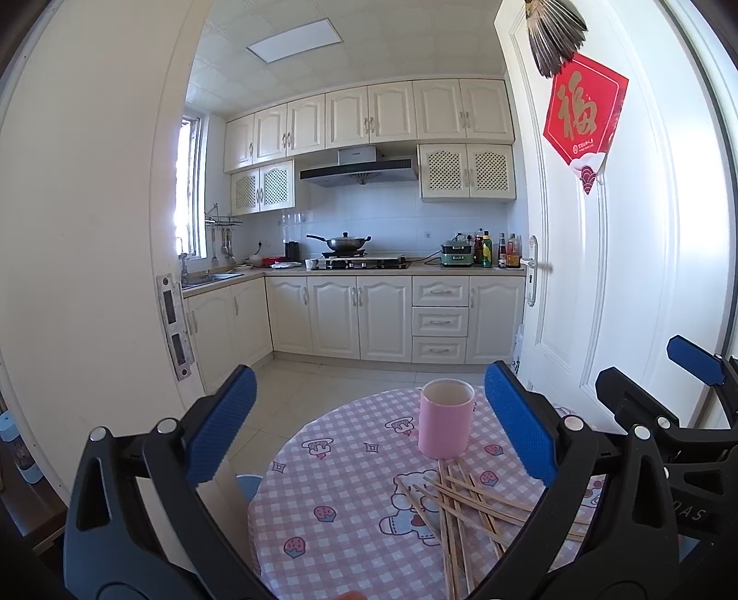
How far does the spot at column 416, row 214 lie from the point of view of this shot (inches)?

about 94.8 inches

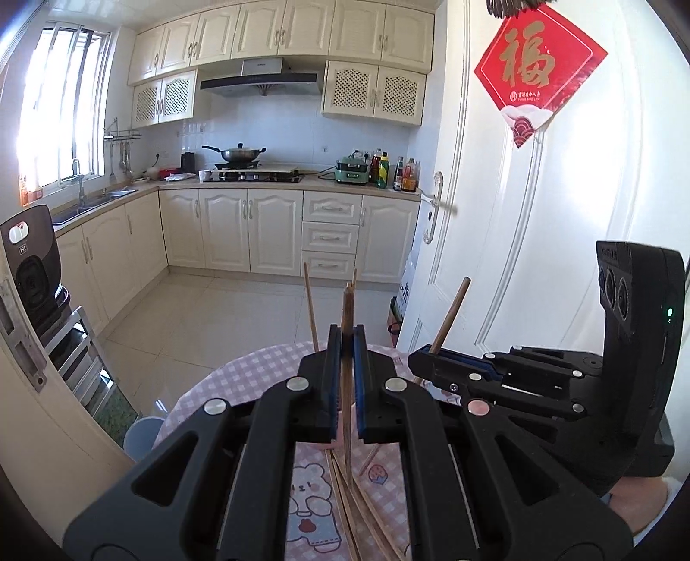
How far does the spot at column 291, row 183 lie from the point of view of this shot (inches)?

about 70.1 inches

